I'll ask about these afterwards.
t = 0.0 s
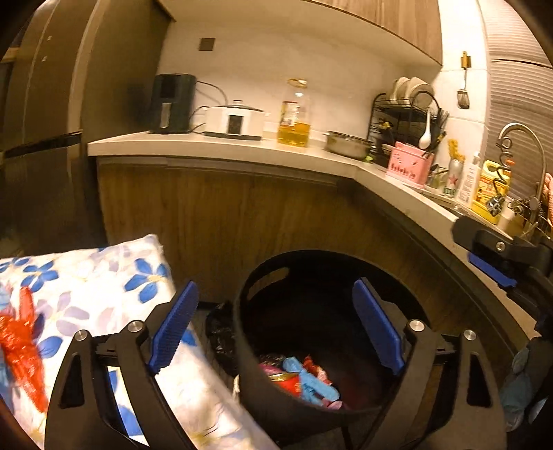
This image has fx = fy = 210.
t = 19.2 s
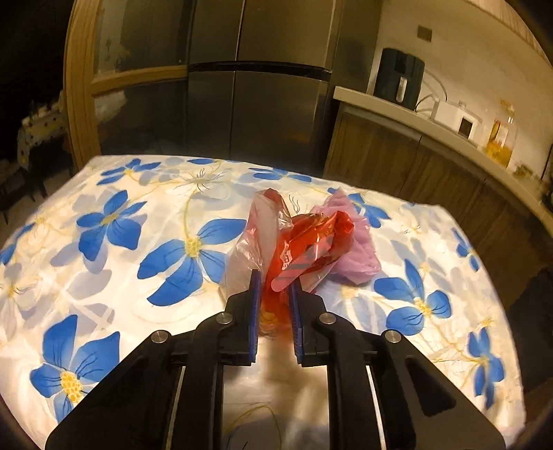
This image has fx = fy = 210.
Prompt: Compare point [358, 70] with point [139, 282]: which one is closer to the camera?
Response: point [139, 282]

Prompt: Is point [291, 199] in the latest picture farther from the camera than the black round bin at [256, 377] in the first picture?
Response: yes

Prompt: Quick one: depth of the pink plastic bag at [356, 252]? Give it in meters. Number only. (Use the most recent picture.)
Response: 0.16

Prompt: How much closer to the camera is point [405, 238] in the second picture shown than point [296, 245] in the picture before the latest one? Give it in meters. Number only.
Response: 0.57

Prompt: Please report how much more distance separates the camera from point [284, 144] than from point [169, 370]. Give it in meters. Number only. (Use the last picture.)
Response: 0.68

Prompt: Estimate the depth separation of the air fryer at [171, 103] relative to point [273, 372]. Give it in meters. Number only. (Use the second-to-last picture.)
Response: 0.46

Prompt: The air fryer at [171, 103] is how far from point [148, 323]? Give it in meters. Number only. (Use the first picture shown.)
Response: 1.00

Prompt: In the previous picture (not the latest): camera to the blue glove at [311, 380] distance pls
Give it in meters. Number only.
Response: 0.30

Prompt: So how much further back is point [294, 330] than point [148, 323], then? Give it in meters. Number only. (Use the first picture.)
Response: 0.28

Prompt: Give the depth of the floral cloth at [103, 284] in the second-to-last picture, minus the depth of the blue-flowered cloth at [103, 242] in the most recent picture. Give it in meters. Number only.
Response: 0.09

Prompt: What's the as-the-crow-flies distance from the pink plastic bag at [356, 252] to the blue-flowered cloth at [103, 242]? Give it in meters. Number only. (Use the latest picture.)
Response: 0.23

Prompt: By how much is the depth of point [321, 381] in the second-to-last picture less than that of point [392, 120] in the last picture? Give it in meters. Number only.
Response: 0.28

